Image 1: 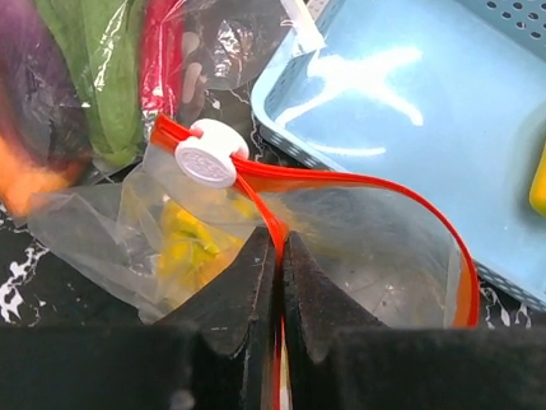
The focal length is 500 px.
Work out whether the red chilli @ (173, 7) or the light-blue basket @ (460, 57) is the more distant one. the light-blue basket
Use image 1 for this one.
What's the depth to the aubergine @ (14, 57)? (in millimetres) 310 millimeters
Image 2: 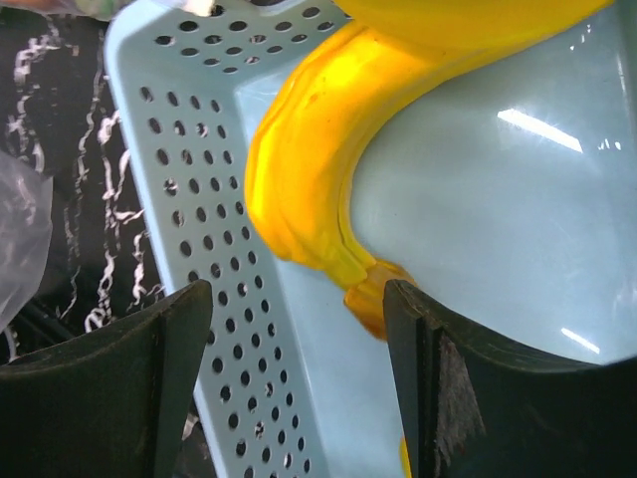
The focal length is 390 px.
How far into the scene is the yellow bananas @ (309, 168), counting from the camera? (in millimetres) 158 millimeters
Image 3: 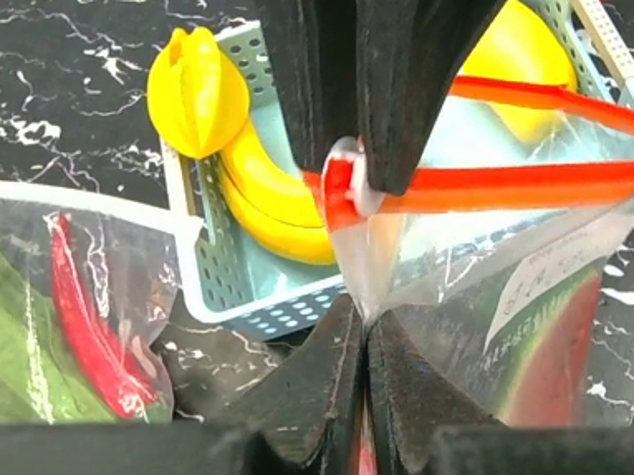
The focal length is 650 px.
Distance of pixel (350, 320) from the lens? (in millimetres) 128 millimeters
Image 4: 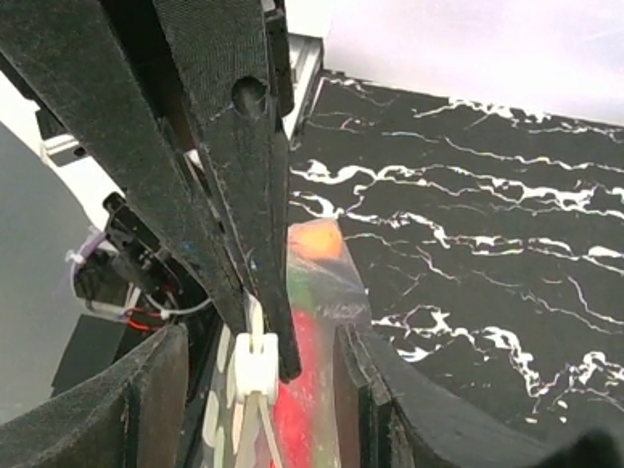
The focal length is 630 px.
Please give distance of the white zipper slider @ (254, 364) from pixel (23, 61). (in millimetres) 91 millimeters
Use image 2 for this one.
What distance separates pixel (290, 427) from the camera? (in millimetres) 230 millimeters
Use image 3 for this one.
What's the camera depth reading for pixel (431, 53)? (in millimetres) 116 millimeters
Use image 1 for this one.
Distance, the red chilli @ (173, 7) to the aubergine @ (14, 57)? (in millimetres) 108 millimeters
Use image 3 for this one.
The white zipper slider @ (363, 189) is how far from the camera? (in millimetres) 126 millimeters
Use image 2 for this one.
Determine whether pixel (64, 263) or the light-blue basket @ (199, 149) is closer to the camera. the light-blue basket @ (199, 149)
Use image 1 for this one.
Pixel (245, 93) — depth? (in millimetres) 390 millimeters
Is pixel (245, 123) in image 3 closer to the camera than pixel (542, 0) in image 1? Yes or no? no
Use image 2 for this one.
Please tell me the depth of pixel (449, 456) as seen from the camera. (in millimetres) 89 millimeters
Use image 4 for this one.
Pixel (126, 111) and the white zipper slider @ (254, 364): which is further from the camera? the white zipper slider @ (254, 364)
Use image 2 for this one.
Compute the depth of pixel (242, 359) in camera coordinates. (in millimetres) 204 millimeters
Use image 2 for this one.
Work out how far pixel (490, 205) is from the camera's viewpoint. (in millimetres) 191 millimeters
